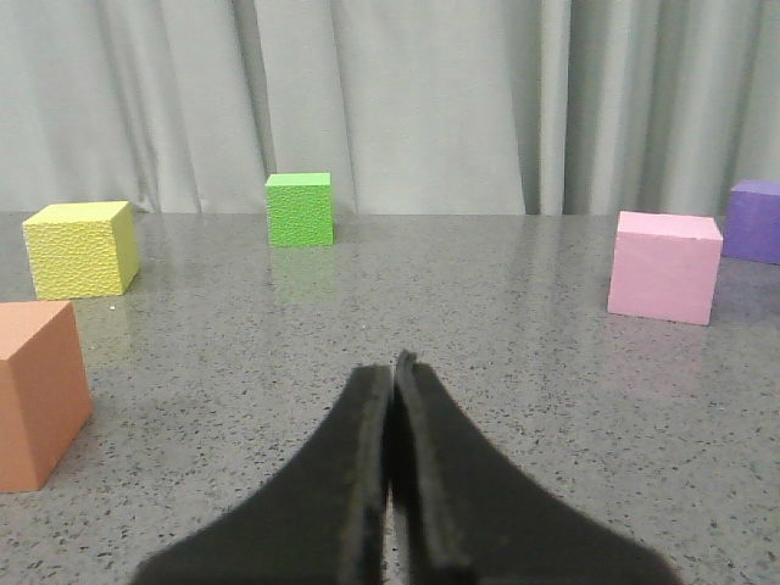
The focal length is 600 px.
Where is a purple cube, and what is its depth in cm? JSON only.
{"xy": [751, 238], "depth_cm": 52.0}
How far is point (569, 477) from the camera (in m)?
0.255
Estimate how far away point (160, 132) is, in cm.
69.3
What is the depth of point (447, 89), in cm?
66.0
